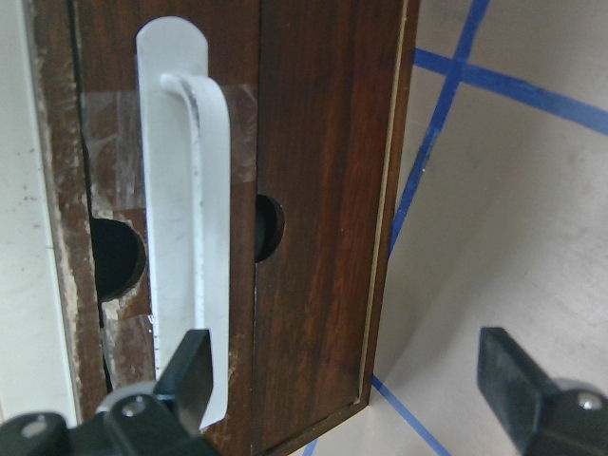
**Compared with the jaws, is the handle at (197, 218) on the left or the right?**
left

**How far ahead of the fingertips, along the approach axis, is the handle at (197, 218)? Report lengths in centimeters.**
around 1.8 centimeters

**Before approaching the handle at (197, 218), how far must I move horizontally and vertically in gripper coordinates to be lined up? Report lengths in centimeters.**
left 5.6 centimeters; up 3.9 centimeters

